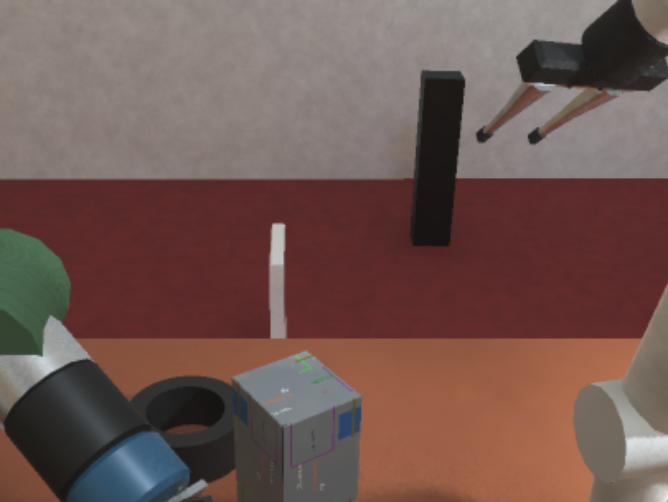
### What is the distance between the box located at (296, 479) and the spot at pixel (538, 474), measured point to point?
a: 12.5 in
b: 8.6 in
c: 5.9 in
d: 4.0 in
a

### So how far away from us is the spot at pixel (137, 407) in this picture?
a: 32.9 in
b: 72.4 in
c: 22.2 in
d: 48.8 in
a

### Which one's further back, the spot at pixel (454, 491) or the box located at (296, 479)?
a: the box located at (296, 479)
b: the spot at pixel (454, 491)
b

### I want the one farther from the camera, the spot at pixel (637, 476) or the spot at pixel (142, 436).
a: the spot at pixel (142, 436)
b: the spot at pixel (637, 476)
b

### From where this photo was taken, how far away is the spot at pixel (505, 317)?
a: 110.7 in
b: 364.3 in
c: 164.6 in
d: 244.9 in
a

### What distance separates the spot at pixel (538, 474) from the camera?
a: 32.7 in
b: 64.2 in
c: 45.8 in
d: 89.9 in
a

